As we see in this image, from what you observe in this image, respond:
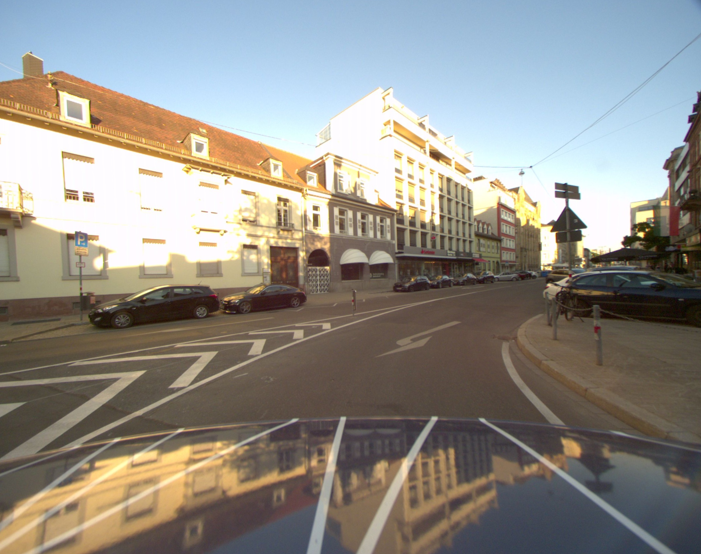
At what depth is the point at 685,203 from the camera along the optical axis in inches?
1116

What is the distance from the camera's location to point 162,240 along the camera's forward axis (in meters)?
14.2

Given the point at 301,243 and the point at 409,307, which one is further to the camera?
the point at 301,243

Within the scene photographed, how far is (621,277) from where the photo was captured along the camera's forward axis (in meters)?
7.97

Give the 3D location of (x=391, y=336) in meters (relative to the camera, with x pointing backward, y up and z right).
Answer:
(-7.62, -1.68, 1.15)

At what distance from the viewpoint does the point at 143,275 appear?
540 inches

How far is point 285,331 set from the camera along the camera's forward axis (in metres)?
8.61

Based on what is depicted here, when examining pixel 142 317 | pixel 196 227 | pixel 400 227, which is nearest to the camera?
pixel 142 317

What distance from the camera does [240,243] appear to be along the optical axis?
17.3 meters

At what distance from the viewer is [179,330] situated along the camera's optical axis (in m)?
9.40

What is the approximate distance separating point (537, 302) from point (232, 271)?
17.6 meters

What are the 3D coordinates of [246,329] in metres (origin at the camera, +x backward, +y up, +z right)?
(-9.11, -1.81, -3.56)

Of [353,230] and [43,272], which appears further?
[353,230]

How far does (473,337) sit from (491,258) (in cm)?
5169

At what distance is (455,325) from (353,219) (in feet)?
58.4

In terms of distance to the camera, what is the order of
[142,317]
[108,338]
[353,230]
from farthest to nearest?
1. [353,230]
2. [142,317]
3. [108,338]

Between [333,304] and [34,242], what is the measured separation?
13.8 m

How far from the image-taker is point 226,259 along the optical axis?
16681 millimetres

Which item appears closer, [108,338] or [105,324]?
[108,338]

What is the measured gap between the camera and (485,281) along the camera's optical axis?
34778 millimetres

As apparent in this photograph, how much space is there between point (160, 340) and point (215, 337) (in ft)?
5.04

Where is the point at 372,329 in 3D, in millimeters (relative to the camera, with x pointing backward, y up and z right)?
(-8573, -1663, 687)

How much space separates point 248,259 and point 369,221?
1315cm
